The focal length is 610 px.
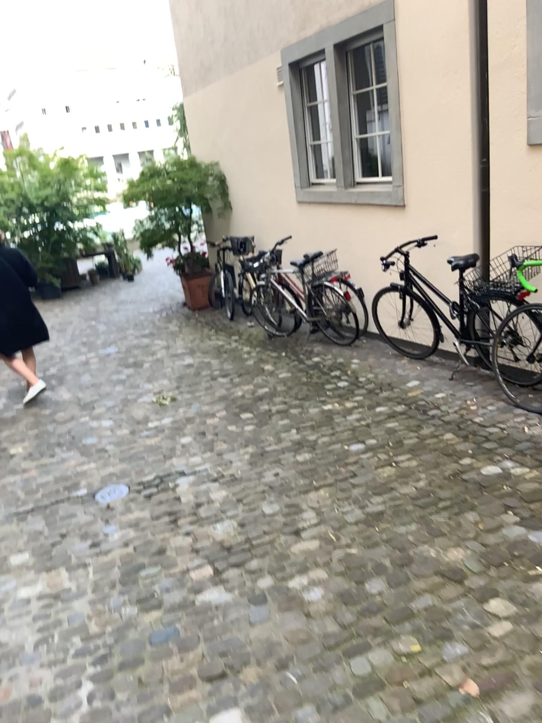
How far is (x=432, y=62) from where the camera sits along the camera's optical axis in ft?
14.5

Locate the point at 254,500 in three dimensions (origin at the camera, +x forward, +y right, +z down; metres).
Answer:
(3.10, -0.08, 0.75)

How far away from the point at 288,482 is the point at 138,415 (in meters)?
1.79

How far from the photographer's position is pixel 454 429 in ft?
12.0

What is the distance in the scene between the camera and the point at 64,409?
16.4ft

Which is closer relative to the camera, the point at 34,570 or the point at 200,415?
the point at 34,570

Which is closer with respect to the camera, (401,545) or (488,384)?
(401,545)

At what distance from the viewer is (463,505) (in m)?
2.80

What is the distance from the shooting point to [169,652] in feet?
7.02

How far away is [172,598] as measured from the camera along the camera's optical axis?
7.97 feet

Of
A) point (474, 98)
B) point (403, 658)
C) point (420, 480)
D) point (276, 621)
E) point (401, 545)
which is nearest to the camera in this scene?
point (403, 658)

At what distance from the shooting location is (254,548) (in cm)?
269

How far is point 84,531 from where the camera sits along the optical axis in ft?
9.89

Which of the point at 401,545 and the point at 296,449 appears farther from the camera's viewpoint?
the point at 296,449

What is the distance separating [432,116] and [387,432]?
2.44m

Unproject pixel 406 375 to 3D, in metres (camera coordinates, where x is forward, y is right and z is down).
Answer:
(4.80, 1.08, 0.17)

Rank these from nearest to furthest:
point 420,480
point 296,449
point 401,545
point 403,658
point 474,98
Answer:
point 403,658 < point 401,545 < point 420,480 < point 296,449 < point 474,98

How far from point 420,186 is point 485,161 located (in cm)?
78

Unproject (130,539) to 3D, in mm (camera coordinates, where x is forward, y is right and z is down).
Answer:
(2893, -669, 888)

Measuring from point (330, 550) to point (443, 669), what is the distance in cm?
77

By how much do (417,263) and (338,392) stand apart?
131 cm

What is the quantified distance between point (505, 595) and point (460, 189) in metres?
3.11

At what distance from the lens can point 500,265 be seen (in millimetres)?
4227
